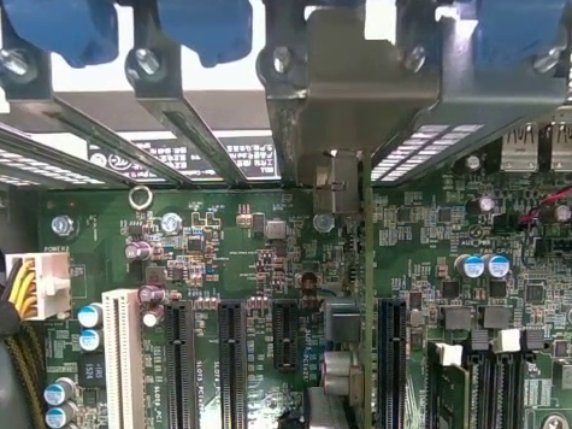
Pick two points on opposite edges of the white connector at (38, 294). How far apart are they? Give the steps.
Actual size ≈ 2.3 cm
Edges: (37, 253), (40, 320)
Size in the image = √((40 - 37)² + (320 - 253)²) = 67 px
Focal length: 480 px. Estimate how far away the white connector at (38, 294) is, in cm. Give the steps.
Distance = focal length · actual size / size in the image = 480 · 2.3 / 67 = 16.5 cm
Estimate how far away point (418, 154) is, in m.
0.119
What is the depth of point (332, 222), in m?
0.181
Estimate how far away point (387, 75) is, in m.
0.074
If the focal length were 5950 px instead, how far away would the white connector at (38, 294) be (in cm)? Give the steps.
Distance = focal length · actual size / size in the image = 5950 · 2.3 / 67 = 204.3 cm
